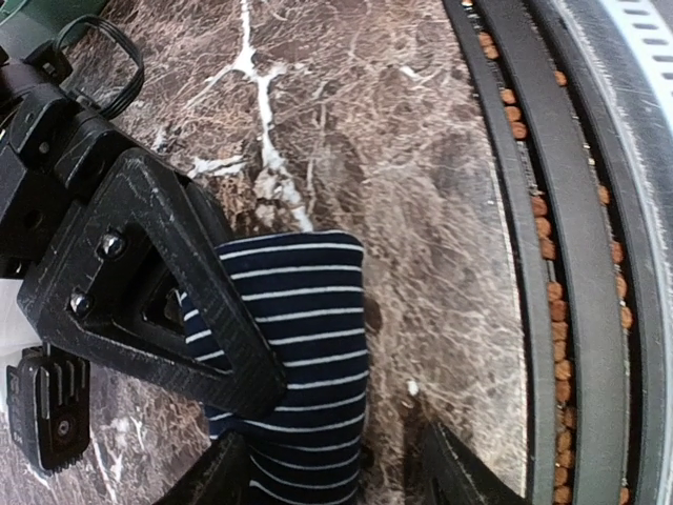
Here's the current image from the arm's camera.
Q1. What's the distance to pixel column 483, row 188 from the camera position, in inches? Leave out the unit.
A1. 5

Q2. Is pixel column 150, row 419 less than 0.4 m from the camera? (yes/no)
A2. yes

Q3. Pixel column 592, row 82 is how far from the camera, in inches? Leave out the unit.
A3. 5

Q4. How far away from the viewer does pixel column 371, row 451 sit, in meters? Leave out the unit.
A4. 0.12

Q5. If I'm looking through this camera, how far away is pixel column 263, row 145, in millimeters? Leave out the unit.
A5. 162

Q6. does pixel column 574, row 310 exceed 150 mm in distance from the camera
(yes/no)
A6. no

